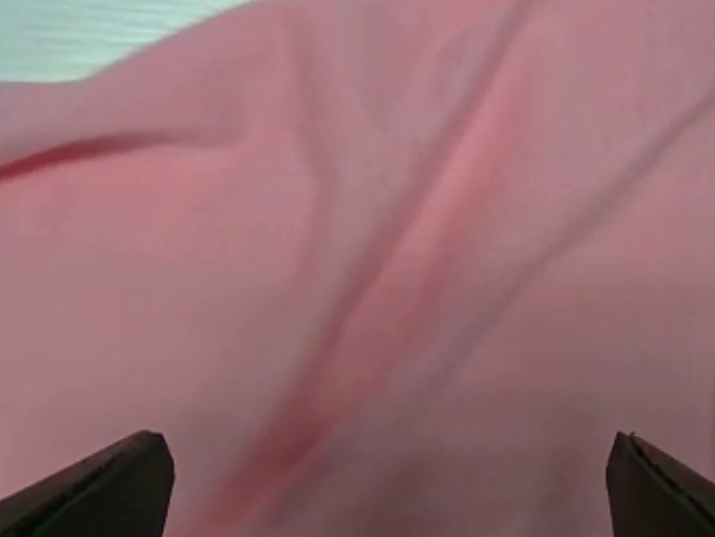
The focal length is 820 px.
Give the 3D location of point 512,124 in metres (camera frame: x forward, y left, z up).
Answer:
(0.203, -0.038, 0.035)

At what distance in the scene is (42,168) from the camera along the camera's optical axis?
0.209 metres

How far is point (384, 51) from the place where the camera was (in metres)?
0.204

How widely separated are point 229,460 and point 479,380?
0.067 metres

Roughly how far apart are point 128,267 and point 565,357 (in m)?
0.111

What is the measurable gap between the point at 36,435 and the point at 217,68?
10.2 cm

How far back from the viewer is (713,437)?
20.3cm

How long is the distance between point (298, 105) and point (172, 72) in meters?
0.031

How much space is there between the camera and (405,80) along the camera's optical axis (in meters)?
0.204

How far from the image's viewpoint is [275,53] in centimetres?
20.6

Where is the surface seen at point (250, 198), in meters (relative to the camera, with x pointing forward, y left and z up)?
(0.207, 0.026, 0.017)

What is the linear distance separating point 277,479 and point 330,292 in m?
0.050

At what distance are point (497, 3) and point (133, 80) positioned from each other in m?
0.089

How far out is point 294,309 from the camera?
20.7 cm

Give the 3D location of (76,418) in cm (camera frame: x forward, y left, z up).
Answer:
(21.1, 7.1, -3.8)

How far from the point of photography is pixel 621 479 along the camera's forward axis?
0.456 feet

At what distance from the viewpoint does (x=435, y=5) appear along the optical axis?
8.01 inches

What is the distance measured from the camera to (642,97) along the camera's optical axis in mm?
202
